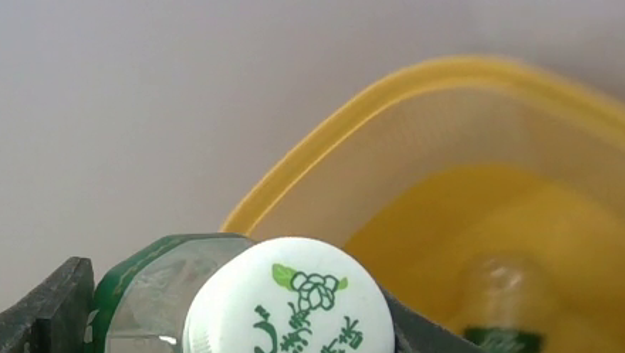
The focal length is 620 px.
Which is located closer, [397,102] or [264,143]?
[397,102]

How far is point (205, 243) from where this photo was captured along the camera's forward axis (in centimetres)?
12.6

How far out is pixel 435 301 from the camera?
0.55 metres

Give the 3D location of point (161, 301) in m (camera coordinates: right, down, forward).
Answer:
(-0.029, 0.024, 0.113)

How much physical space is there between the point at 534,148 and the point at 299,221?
0.16m

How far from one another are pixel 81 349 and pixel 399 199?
15.42 inches

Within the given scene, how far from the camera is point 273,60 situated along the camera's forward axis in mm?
457

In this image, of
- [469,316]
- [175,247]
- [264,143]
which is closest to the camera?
[175,247]

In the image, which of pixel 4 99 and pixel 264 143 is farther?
pixel 264 143

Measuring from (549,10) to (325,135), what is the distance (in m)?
0.15

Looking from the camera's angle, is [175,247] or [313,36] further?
[313,36]

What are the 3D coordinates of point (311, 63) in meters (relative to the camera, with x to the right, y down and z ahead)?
(-0.002, -0.085, 0.472)

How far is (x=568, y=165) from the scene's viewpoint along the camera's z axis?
0.41 m

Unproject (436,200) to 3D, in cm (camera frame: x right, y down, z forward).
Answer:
(9.5, 2.0, 50.3)

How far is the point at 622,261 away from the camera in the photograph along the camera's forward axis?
0.44 metres

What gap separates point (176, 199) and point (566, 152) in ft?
0.93

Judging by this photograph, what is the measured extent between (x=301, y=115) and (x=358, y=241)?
0.11 metres

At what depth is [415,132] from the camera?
0.45 meters

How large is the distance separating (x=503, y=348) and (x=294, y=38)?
295 millimetres

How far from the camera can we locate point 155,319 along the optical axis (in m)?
0.11

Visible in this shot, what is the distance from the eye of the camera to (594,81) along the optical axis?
0.41 meters

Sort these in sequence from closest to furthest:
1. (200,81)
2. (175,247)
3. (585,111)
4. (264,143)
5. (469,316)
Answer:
(175,247)
(585,111)
(200,81)
(264,143)
(469,316)

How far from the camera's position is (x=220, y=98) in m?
0.46
